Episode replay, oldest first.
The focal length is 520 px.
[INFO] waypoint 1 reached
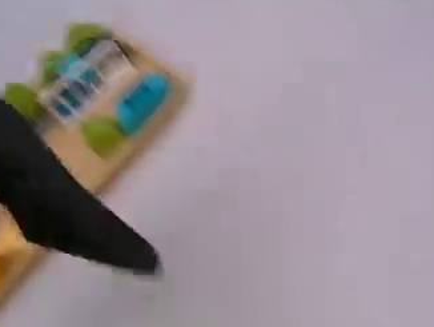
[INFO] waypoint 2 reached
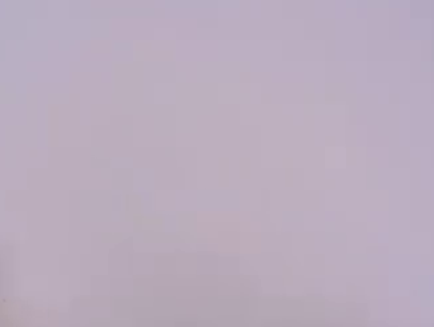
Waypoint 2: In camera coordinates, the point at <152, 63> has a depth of 261 mm.
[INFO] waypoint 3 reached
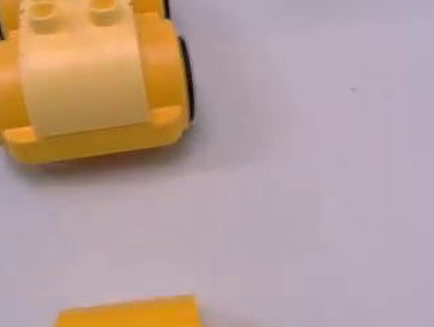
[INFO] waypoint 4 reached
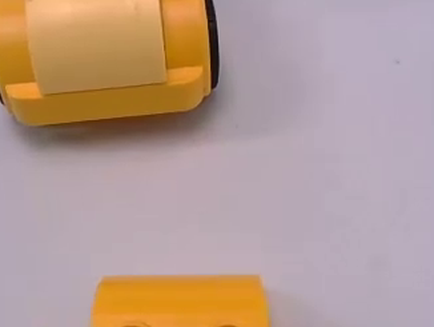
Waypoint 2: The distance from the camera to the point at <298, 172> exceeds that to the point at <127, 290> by 45 mm.
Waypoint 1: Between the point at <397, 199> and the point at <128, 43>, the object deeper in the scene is the point at <128, 43>.
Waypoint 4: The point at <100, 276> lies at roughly 119 mm from the camera.
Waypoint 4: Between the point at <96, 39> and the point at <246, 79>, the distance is 56 mm.
